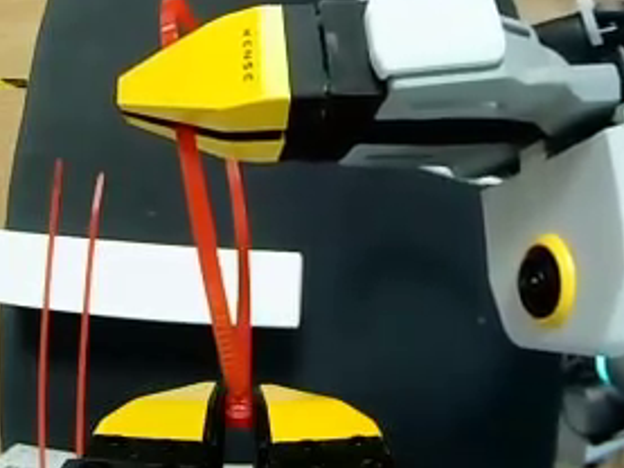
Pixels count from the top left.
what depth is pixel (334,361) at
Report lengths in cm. 50.5 cm.
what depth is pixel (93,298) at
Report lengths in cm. 35.3 cm.
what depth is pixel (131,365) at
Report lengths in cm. 45.2 cm.
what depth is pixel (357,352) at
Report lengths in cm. 51.2 cm.
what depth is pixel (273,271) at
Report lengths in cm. 39.3 cm.
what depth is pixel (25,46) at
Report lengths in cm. 119.5 cm.
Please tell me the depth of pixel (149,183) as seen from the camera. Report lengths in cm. 48.4 cm.
